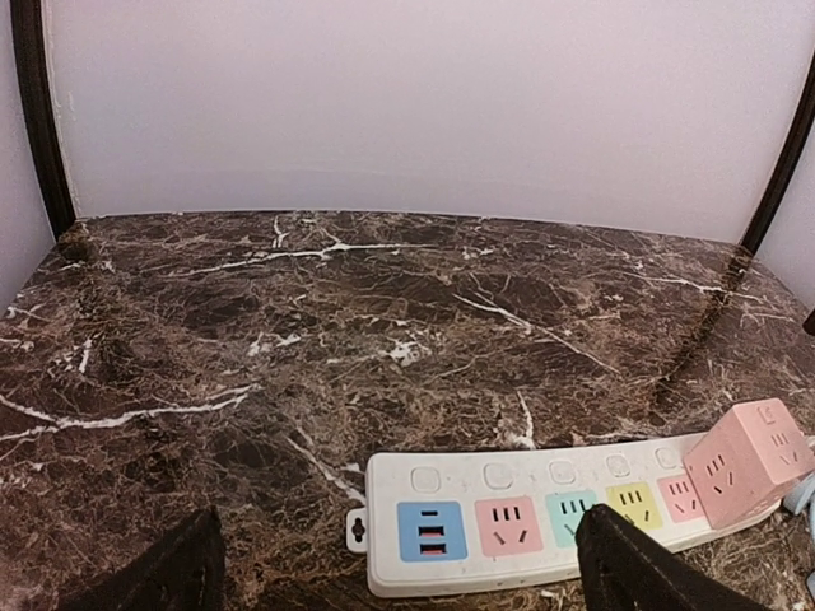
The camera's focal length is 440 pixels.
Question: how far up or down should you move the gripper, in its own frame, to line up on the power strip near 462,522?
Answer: 9.9 cm down.

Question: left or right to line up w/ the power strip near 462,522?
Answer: Right.

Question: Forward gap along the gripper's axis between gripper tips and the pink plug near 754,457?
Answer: About 6.8 cm.

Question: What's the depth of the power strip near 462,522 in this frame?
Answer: About 20.7 cm.

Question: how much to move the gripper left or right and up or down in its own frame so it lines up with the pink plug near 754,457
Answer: 19.9 cm right, 6.3 cm down.

